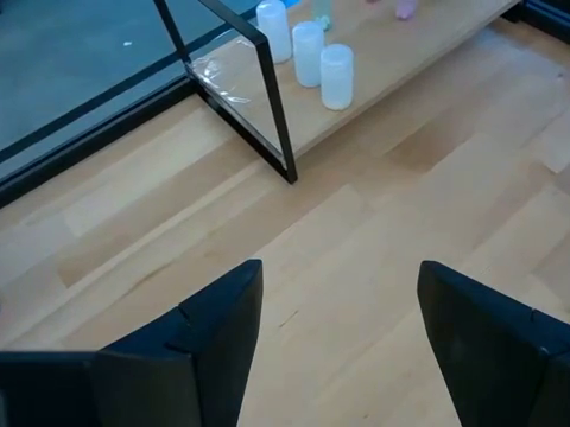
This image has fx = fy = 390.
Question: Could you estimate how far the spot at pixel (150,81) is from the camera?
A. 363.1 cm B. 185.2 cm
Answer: B.

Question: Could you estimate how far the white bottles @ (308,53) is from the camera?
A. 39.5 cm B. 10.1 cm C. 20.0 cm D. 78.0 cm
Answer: A.

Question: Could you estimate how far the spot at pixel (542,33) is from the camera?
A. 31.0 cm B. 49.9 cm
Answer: B.

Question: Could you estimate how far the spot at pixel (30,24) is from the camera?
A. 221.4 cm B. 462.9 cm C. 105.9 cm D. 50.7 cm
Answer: A.

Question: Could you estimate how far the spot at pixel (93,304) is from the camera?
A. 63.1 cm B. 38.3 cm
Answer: B.

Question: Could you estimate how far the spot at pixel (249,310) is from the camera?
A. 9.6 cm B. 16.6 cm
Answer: A.

